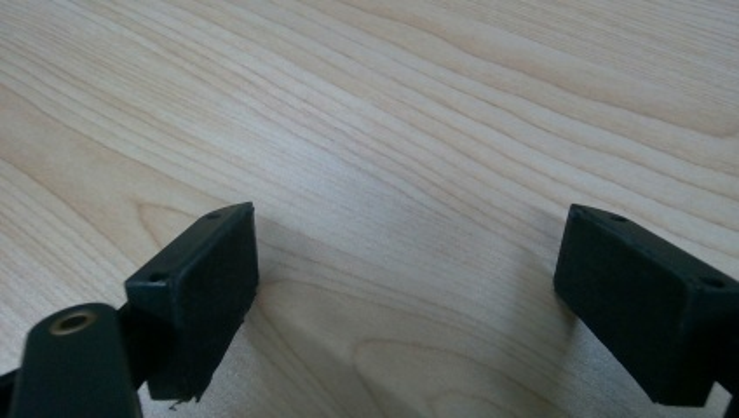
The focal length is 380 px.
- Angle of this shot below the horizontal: 62 degrees
